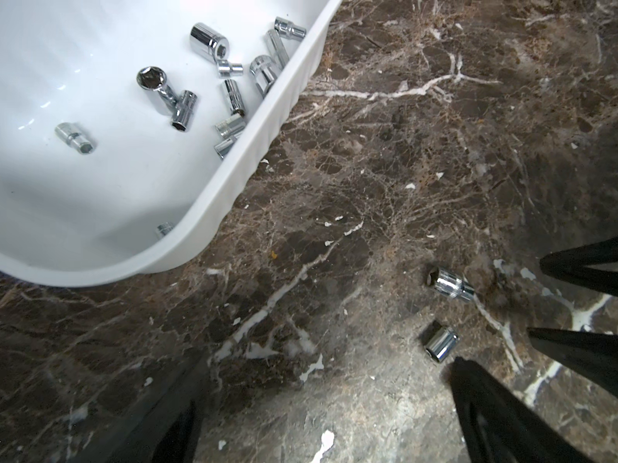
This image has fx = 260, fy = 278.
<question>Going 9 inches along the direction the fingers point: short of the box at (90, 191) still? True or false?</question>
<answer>False.</answer>
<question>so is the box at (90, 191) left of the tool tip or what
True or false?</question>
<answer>True.</answer>
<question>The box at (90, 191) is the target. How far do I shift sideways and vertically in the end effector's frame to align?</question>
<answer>6.1 inches left, 1.2 inches up.</answer>
